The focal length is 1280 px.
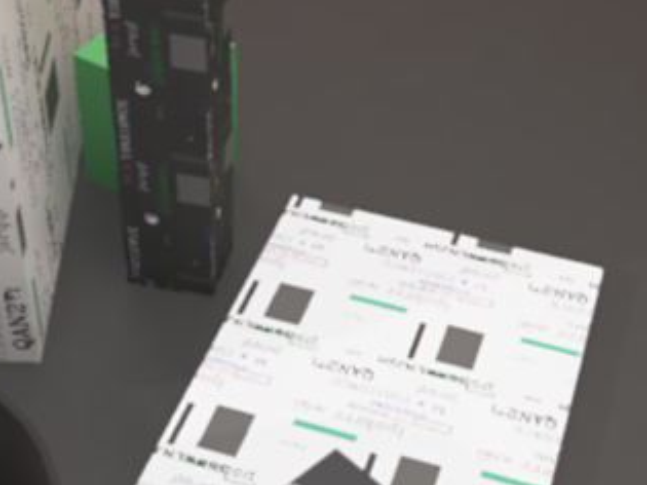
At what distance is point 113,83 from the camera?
55.0 centimetres

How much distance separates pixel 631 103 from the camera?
0.76 m

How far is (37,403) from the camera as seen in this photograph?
56.9 centimetres

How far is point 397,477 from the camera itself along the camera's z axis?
1.750 ft

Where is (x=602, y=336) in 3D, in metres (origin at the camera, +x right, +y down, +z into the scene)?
(0.135, 0.045, 0.615)

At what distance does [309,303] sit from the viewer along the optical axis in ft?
2.00

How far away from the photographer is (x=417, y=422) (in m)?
0.56

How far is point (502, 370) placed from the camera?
0.58 meters

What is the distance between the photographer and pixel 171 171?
0.57 meters

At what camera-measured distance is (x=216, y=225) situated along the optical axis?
0.60 meters

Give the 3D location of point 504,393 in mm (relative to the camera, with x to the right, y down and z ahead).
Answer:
(81, 68, 572)
